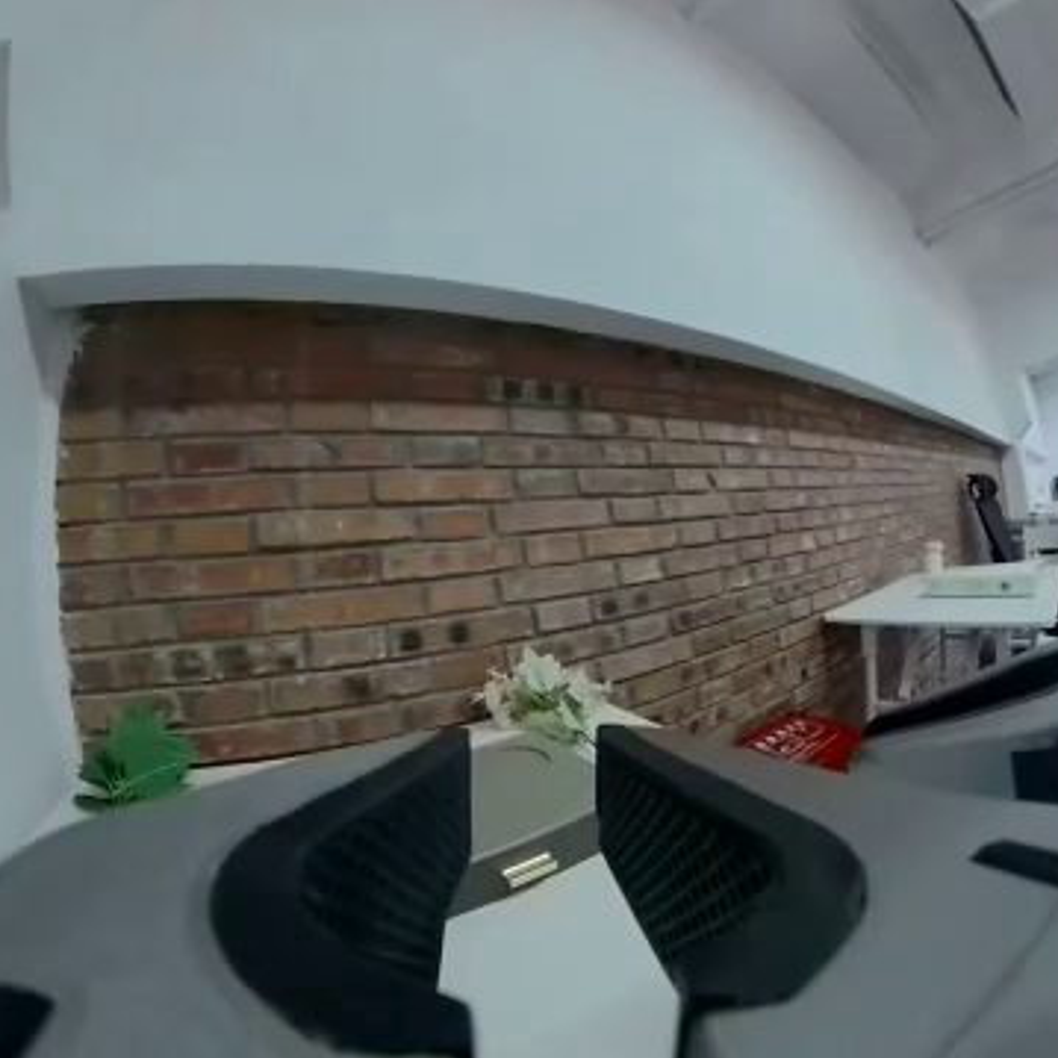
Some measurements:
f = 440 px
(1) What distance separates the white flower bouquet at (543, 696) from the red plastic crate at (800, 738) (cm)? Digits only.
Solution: 68.6
